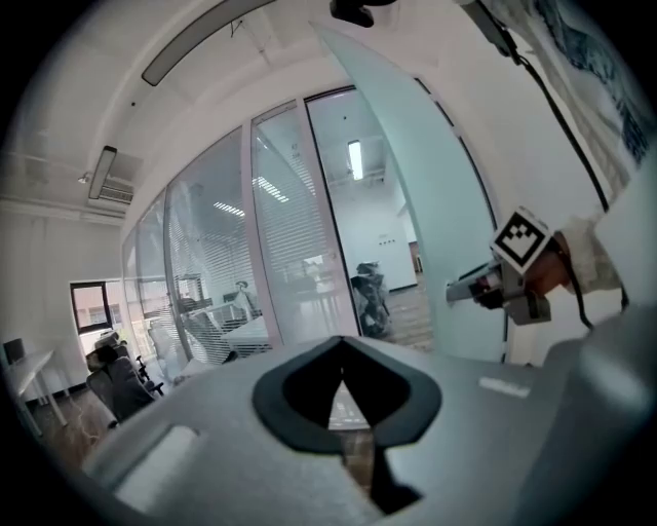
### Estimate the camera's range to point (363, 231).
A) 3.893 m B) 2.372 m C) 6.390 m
A

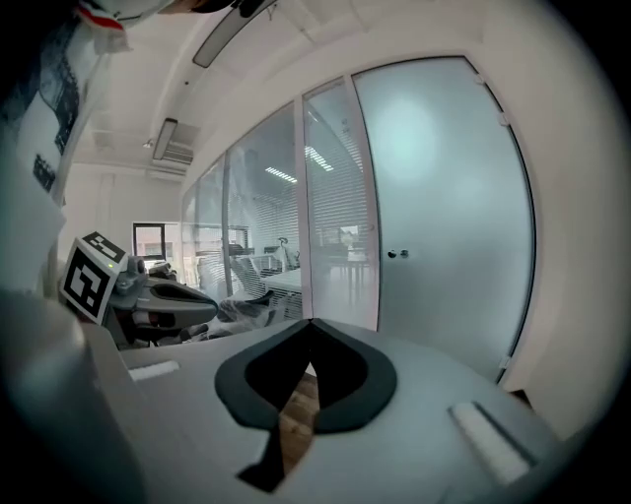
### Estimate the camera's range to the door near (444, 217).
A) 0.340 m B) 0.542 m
B

